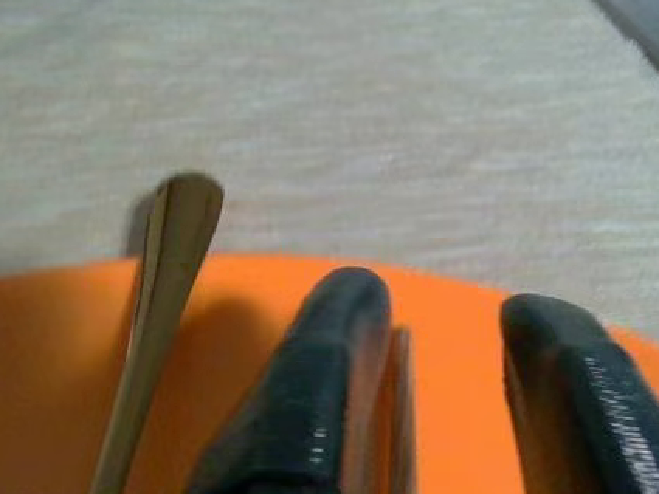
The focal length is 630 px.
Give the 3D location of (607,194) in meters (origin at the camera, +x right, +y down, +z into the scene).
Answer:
(0.093, -0.018, 0.200)

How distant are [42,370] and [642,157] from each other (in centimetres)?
19.9

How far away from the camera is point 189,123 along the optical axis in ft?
0.77

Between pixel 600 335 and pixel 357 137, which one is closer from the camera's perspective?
pixel 600 335

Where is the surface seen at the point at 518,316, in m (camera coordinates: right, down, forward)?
(0.028, 0.010, 0.091)

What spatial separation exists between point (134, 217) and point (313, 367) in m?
0.14

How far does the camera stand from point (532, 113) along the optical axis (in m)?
0.23

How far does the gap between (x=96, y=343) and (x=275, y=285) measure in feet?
0.15

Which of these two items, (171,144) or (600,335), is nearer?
(600,335)

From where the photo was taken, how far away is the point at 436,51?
26.5cm

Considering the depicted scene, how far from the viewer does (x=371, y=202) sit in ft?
0.66

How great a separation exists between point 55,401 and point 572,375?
4.65 inches

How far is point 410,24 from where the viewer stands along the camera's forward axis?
282 millimetres

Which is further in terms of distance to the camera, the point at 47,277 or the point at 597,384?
the point at 47,277

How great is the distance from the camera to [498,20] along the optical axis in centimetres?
28.1

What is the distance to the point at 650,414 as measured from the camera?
0.06 meters

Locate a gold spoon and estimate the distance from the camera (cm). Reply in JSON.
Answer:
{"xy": [162, 295], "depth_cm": 15.7}

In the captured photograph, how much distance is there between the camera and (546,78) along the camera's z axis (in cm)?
24.9
